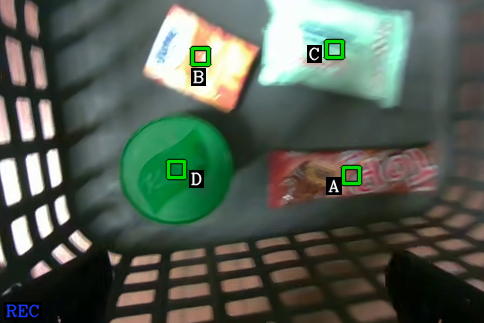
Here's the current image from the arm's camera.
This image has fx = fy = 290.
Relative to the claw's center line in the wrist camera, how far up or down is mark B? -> 4.7 cm up
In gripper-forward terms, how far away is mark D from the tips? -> 7.7 cm
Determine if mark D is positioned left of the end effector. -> yes
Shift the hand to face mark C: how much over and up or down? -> 7.3 cm to the right; 5.0 cm up
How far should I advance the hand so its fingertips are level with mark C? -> 18.5 cm
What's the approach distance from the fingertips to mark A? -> 16.3 cm
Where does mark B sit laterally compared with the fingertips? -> 3.3 cm to the left
